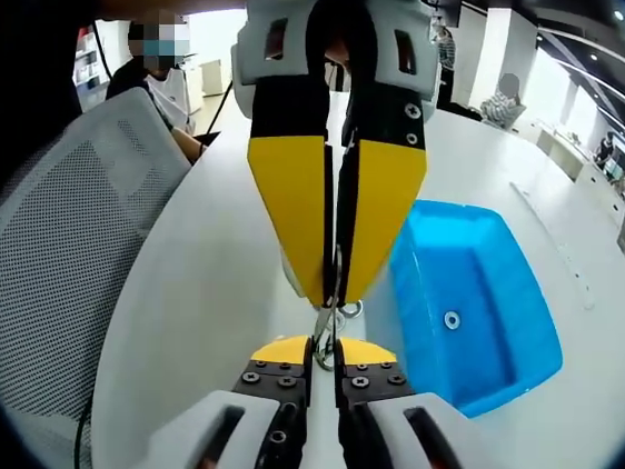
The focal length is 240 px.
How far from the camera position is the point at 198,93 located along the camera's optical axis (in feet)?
8.923

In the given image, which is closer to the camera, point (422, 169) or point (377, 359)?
point (422, 169)

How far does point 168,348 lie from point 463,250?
28.5 centimetres

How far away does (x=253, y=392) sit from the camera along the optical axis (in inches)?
2.39

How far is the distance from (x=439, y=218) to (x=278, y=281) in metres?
0.151

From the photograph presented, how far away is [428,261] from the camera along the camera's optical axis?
201mm

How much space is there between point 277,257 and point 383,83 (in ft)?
0.548

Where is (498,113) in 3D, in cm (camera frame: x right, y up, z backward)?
(166.6, 110.1, -141.0)

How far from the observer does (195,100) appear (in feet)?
8.686

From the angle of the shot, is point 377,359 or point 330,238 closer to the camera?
point 330,238

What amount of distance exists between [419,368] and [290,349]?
0.276 feet

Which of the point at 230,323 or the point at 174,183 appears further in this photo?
the point at 174,183

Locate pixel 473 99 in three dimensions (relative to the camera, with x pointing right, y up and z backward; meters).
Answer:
(2.808, 2.414, -2.921)

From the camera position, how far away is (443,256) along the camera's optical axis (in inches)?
8.09

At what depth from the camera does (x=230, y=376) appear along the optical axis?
0.132 metres

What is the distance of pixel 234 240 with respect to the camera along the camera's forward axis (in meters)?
0.215

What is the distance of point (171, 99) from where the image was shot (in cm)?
61.6

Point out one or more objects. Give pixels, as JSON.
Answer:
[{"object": "thin metal tweezers", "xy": [328, 333]}]
